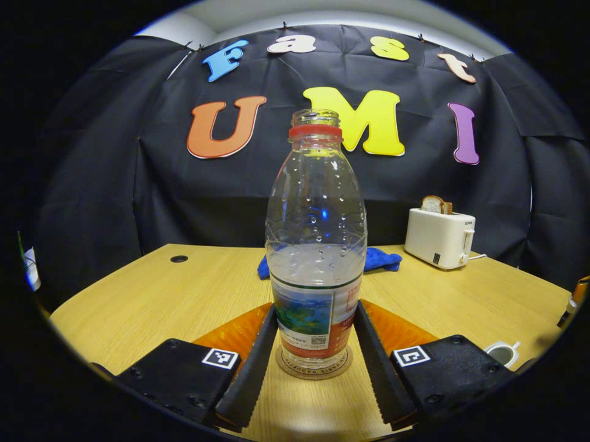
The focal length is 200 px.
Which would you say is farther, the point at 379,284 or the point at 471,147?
the point at 471,147

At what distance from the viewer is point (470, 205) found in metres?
0.54

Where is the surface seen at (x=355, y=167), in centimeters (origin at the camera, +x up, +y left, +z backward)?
(17.4, -16.9, -52.2)

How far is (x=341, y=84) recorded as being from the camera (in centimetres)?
49.5

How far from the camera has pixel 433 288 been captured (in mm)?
285

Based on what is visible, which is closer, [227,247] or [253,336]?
[253,336]

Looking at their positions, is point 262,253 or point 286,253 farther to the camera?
point 262,253

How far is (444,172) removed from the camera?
0.52 meters

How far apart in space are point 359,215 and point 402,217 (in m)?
0.55

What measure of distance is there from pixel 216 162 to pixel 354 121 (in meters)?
0.45

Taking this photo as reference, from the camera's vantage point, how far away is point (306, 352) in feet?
0.35

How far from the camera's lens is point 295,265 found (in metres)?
0.09

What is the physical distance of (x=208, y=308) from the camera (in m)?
0.26

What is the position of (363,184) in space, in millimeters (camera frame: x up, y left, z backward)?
(120, -193, -527)

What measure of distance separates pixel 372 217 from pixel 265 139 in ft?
1.37

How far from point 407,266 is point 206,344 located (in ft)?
1.50

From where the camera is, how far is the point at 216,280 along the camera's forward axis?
1.166ft
